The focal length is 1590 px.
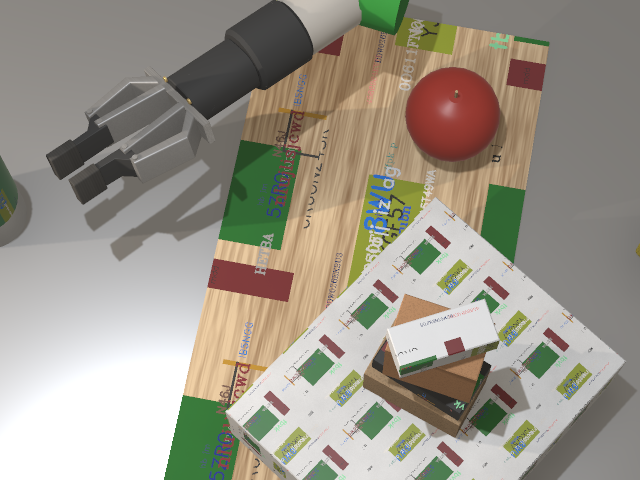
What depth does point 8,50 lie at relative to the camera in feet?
4.54

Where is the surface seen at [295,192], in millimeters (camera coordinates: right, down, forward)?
(-21, -40, 1338)

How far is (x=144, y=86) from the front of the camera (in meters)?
1.23

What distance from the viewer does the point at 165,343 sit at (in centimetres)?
129.8

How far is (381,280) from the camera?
4.037 ft

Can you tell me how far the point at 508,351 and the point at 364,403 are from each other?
11.7cm

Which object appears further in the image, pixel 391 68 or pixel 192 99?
pixel 391 68

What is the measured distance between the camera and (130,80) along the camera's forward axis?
1.23 meters

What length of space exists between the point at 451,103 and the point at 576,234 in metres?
0.16

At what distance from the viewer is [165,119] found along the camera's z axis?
3.925ft

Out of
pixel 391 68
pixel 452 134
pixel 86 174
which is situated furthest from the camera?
pixel 391 68

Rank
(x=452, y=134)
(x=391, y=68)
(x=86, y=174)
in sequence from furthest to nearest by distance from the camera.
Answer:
(x=391, y=68) > (x=452, y=134) > (x=86, y=174)

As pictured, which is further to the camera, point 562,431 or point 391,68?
point 391,68

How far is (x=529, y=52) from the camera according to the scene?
1.38 meters

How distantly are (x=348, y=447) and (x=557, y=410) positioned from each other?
160 millimetres

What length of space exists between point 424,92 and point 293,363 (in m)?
0.25

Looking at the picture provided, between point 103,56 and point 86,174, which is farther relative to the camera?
point 103,56

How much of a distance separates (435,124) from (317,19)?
0.14m

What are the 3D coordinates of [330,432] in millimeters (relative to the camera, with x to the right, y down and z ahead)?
(8, 144, 1192)

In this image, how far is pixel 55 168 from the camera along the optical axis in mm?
1200

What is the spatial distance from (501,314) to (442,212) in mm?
94

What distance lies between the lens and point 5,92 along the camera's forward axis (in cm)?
137.2

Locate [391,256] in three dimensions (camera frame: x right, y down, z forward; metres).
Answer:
(0.056, 0.013, 1.237)
